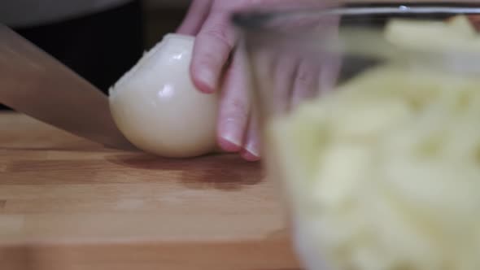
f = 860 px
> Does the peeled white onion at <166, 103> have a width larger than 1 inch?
yes
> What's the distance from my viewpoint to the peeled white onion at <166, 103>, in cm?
56.3 centimeters
